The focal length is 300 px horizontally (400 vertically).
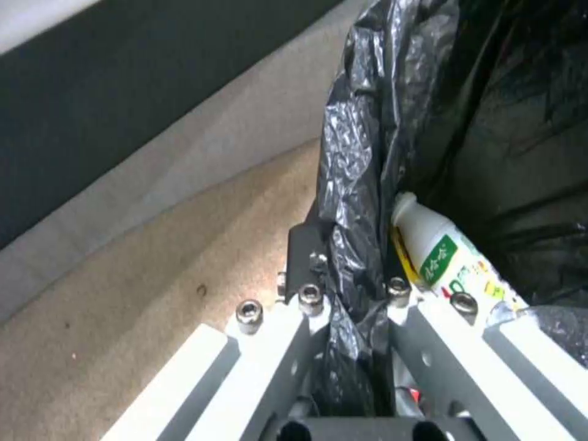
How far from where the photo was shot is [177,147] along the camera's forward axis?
1.334ft

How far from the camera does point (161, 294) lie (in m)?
0.47

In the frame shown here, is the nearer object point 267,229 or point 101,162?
point 101,162

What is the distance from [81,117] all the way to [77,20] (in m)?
0.07

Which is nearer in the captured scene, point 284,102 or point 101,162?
point 101,162

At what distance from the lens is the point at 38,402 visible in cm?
42.5

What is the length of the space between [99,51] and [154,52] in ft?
0.15

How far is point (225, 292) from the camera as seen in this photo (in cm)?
46.2

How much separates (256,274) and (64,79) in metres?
0.30

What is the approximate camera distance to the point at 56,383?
434mm

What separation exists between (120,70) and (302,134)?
0.29 metres

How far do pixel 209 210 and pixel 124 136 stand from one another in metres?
0.23

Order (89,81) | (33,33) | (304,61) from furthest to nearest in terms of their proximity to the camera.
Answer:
(304,61)
(89,81)
(33,33)

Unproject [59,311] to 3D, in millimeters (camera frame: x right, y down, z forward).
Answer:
(-378, 111, 480)

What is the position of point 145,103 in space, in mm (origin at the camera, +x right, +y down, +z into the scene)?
(-138, -84, 281)

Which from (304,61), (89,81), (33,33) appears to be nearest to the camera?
(33,33)

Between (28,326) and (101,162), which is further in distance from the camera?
(28,326)

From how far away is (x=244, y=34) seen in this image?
319mm

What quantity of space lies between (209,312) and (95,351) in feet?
0.59

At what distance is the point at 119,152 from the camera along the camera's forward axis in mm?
288

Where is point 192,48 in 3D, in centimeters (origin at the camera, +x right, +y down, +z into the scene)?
(-9.5, -12.5, 28.5)

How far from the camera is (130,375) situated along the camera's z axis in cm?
43.0

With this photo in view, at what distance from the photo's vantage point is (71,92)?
23.2cm
